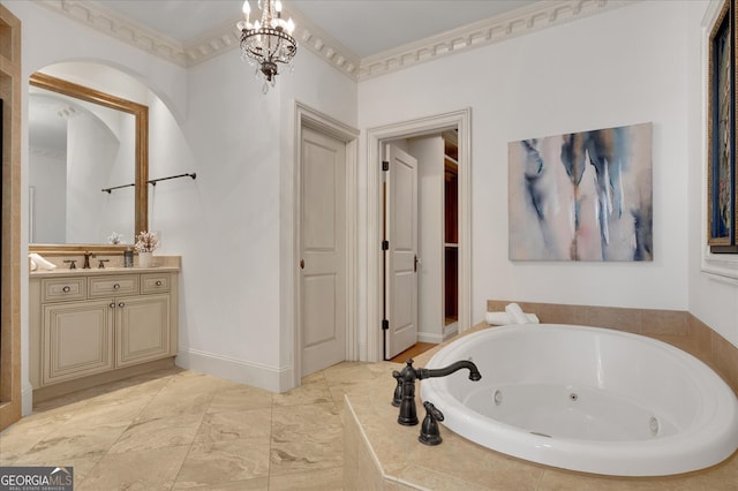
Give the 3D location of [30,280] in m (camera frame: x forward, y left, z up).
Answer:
(2.40, 2.10, -0.22)

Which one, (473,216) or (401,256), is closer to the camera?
(473,216)

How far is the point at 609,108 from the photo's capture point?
2.41m

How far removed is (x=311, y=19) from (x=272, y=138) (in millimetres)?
912

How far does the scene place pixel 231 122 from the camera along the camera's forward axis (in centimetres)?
295

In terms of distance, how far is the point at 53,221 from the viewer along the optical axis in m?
2.95

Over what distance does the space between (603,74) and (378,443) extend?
101 inches

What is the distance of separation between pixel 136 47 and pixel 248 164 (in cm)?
124

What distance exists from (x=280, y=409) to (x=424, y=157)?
2.93 metres

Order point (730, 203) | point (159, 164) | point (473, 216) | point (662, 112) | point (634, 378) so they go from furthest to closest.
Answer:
1. point (159, 164)
2. point (473, 216)
3. point (662, 112)
4. point (634, 378)
5. point (730, 203)

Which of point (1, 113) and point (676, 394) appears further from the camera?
point (1, 113)

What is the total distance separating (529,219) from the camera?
2602 millimetres

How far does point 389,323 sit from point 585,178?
1915mm

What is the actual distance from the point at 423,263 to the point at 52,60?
3406mm

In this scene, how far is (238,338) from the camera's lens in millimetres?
2885

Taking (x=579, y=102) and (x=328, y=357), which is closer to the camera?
(x=579, y=102)

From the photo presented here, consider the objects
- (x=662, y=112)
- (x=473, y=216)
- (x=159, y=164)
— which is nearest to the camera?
(x=662, y=112)

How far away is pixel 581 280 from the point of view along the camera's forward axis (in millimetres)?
2480

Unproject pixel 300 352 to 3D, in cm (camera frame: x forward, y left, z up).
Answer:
(286, 51, -79)

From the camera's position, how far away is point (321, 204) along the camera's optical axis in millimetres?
3162

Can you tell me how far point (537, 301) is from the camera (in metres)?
2.61

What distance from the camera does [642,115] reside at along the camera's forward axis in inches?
91.1

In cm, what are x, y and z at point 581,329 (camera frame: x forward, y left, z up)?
(218, -120, -47)
